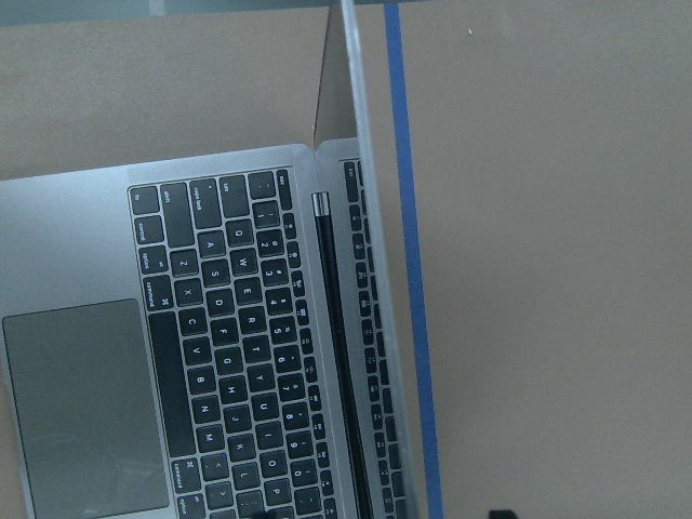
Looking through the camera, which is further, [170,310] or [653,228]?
[653,228]

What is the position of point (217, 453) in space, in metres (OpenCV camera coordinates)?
(-0.081, 0.121, 0.317)

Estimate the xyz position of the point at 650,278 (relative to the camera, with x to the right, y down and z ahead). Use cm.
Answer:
(21.7, 1.2, 35.7)

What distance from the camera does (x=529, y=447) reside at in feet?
1.17

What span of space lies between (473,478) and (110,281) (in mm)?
276

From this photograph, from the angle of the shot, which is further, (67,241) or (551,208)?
(551,208)

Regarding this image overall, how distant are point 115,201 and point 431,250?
20.7 centimetres

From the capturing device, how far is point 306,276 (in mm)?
320

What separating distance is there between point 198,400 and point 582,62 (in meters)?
0.35

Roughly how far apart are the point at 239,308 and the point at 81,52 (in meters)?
0.20

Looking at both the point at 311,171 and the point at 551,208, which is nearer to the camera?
the point at 311,171

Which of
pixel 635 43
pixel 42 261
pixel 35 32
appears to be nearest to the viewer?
pixel 42 261

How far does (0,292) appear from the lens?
29.9cm

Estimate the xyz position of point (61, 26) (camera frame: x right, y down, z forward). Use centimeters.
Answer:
(-18.7, -15.5, 32.8)

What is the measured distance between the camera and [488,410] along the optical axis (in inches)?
13.90

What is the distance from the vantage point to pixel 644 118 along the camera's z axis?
1.165ft

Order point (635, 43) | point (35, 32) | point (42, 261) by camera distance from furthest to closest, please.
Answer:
point (635, 43) > point (35, 32) > point (42, 261)

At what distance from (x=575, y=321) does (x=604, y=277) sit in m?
0.04

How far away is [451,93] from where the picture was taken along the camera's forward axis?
348mm

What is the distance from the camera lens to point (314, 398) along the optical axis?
32.5 centimetres

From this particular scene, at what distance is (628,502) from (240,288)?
0.32 metres

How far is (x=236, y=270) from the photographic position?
31.3 centimetres

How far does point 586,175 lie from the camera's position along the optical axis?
1.160ft
